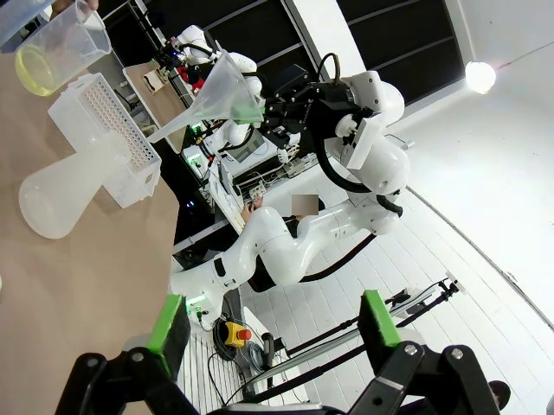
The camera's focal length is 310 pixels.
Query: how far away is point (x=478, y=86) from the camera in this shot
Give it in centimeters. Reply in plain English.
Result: Along the camera's viewing axis, point (x=478, y=86) is 241.2 centimeters out.
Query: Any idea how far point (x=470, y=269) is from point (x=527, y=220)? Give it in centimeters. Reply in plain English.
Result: Measured in 3D, the distance from point (x=470, y=269) to point (x=527, y=220) is 69.8 centimeters.
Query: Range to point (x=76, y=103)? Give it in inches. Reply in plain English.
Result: The camera sees point (x=76, y=103) at a depth of 18.4 inches.
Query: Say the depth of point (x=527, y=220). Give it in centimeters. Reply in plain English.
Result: In this image, the depth of point (x=527, y=220) is roughly 204.5 centimeters.
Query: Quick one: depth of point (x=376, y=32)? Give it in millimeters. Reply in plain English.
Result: The range from the camera to point (x=376, y=32) is 3784 millimeters.
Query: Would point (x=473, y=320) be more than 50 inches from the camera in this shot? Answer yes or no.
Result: Yes
